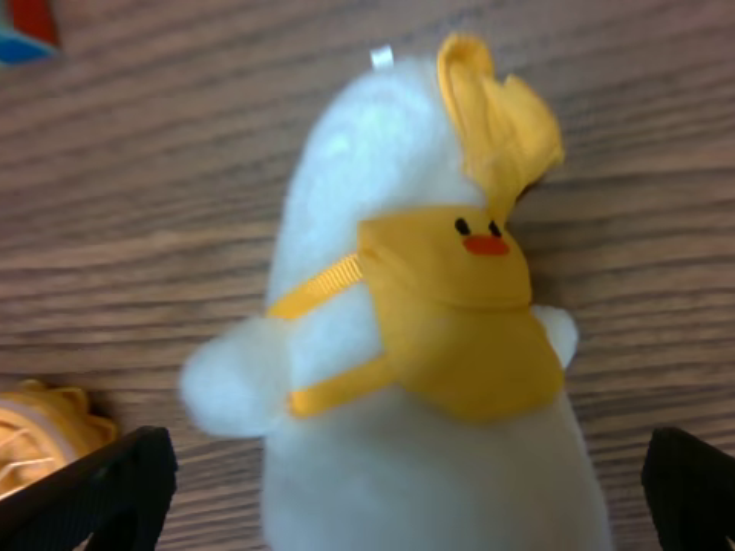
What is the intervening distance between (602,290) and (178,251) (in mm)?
133

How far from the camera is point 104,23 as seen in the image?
15.5cm

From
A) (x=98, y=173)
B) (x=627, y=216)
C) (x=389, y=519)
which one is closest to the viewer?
(x=389, y=519)

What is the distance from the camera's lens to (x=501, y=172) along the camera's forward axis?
104 millimetres

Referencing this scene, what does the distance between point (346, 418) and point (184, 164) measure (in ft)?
0.34

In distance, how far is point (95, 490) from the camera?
0.249 ft

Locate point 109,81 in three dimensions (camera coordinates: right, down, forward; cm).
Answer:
(-7.9, -6.0, 15.8)

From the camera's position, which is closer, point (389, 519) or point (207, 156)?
point (389, 519)

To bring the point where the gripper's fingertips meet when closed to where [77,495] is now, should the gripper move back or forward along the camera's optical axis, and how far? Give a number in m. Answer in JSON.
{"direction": "back", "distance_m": 0.023}

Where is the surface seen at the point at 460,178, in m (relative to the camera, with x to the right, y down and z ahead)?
(0.019, -0.019, 0.098)

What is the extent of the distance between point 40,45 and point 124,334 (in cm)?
9.1

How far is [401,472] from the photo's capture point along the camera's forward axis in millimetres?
90

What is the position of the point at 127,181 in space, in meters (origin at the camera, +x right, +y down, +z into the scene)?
(-0.075, -0.030, 0.162)

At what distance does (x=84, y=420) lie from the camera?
0.547 ft

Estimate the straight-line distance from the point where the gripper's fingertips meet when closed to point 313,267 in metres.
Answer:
0.04

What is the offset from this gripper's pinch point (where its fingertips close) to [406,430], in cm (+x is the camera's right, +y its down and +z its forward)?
(0.1, -0.6, -0.4)

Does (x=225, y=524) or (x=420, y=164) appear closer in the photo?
(x=420, y=164)

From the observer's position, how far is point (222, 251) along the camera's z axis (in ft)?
0.53

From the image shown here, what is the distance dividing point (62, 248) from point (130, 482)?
11.2 centimetres

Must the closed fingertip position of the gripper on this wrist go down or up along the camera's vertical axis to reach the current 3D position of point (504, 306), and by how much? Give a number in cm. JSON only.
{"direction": "up", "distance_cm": 2.8}

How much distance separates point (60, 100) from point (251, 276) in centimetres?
8.1

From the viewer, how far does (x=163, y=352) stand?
169mm

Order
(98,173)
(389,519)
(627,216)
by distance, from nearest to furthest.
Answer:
(389,519) < (627,216) < (98,173)

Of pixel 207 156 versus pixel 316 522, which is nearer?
pixel 316 522

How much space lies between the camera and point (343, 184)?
9.9 cm

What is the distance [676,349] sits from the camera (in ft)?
0.48

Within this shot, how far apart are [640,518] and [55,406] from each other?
0.19 metres
